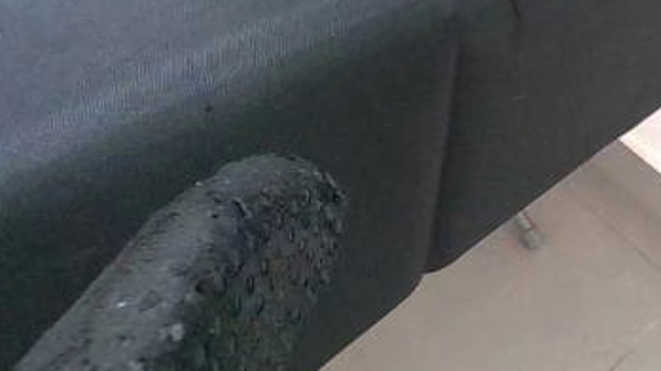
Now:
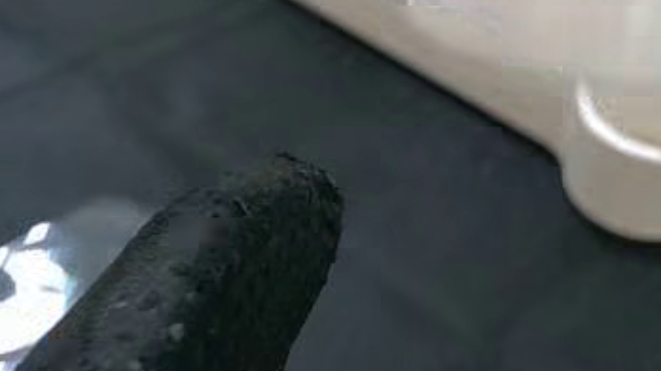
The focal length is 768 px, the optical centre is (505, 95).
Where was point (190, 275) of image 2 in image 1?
on the gripper
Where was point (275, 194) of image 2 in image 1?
on the gripper
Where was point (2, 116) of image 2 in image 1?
out of view
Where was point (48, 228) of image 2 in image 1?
out of view
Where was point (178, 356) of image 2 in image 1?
on the gripper
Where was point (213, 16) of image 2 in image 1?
out of view
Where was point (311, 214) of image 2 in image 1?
on the gripper
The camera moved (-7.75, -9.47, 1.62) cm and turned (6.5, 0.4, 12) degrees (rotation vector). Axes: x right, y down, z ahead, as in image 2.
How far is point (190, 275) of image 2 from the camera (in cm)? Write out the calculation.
Same point in image 1: it moves with the camera, so can't triangulate
Depth ≈ 6.8 cm
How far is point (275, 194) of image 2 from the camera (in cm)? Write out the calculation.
Same point in image 1: it moves with the camera, so can't triangulate
Depth ≈ 8.6 cm
